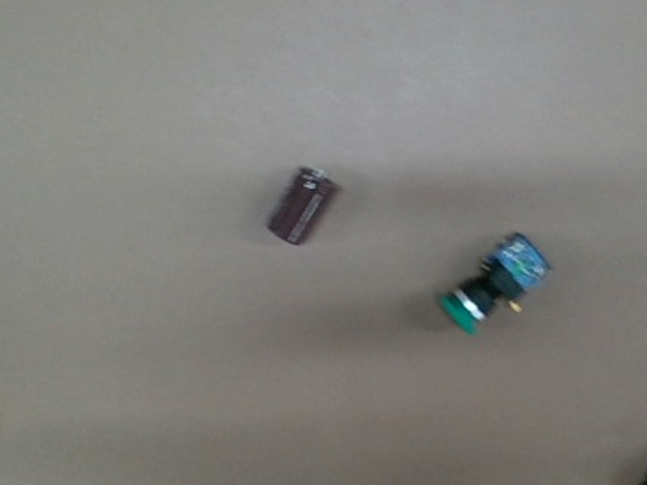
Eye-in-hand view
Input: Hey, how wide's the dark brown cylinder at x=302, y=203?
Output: 0.031 metres.
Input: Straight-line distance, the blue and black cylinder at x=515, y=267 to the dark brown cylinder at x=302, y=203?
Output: 0.159 metres.
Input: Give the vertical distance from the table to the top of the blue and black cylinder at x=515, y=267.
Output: 0.028 metres.
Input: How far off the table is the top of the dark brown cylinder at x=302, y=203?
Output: 0.025 metres.
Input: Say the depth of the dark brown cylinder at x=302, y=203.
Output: 0.484 metres.
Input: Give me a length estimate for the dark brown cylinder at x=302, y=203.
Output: 0.056 metres.
